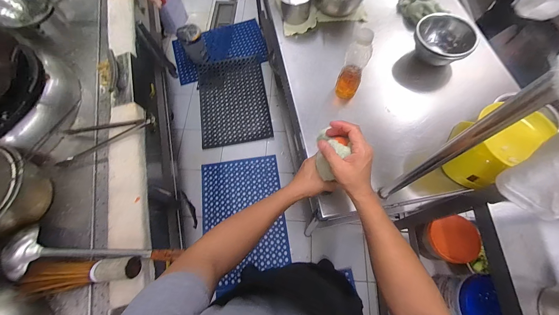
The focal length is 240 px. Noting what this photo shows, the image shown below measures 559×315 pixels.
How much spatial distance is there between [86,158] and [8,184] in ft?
0.66

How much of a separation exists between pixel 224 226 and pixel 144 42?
3.773 feet

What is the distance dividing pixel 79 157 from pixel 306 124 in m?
0.72

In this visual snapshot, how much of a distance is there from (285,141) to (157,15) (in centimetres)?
110.2

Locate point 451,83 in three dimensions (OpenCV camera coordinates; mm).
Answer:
(551, -235, 765)

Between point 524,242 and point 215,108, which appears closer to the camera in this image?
point 524,242

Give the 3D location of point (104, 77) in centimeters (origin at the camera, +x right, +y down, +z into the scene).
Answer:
(-67.2, -30.8, 91.7)

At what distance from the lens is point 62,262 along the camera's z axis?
608mm

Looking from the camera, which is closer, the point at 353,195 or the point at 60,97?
the point at 353,195

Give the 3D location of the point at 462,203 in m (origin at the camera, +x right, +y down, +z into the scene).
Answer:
(0.460, 0.116, 0.600)

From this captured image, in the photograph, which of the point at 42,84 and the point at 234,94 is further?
the point at 234,94

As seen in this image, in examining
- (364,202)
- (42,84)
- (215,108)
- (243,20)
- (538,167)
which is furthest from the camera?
(243,20)

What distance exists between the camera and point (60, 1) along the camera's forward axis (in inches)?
40.73

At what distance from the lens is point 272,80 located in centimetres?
179.0

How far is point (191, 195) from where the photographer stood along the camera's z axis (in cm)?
146.6

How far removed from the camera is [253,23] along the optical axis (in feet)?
6.74

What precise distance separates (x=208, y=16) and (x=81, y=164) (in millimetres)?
1867

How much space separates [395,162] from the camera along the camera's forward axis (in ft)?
2.17

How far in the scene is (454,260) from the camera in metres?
0.71

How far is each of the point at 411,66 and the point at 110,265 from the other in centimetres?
103.1

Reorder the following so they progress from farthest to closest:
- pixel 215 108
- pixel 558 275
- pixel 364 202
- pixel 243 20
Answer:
pixel 243 20, pixel 215 108, pixel 558 275, pixel 364 202

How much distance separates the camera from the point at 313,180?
526 millimetres

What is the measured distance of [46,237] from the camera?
66.8 centimetres
